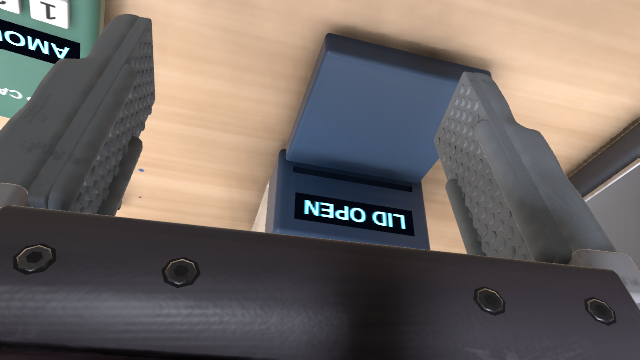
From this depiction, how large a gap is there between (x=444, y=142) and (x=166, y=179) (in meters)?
0.344

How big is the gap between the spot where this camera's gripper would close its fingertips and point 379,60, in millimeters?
160

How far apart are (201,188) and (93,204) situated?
0.361 metres

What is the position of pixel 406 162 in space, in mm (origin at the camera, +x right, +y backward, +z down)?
(71, -383, -14)

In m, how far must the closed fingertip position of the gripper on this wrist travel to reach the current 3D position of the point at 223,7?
0.165

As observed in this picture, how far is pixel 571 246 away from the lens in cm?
9.5

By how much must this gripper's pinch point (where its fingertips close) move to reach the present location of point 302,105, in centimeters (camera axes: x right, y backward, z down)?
(-0.9, -19.3, -2.4)

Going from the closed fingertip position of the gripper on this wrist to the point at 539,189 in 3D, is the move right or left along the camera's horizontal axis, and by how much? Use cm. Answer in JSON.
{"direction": "right", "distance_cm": 5.4}

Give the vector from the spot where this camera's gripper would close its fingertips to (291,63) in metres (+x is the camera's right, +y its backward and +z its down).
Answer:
(-0.016, -0.173, -0.050)

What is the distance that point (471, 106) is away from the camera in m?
0.139

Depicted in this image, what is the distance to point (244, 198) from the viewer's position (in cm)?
47.0

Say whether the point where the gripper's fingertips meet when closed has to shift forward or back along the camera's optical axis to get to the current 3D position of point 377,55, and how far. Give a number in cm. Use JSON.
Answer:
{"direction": "forward", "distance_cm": 15.0}

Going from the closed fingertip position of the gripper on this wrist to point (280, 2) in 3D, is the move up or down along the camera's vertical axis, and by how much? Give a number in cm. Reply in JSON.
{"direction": "up", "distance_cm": 7.7}

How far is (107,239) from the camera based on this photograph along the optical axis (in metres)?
0.063

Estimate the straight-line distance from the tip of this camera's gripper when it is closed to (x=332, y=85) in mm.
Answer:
166

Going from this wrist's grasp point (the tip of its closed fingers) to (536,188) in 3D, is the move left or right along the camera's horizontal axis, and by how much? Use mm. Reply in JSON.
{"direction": "right", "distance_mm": 54}

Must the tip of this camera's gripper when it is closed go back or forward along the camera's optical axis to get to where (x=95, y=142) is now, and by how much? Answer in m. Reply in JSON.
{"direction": "back", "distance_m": 0.057}

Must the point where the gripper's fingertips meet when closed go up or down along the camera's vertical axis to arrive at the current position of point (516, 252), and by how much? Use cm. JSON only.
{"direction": "down", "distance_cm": 4.7}

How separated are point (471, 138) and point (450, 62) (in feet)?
0.649

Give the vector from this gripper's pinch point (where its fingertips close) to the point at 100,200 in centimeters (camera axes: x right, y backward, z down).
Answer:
(-4.6, 4.4, 3.5)
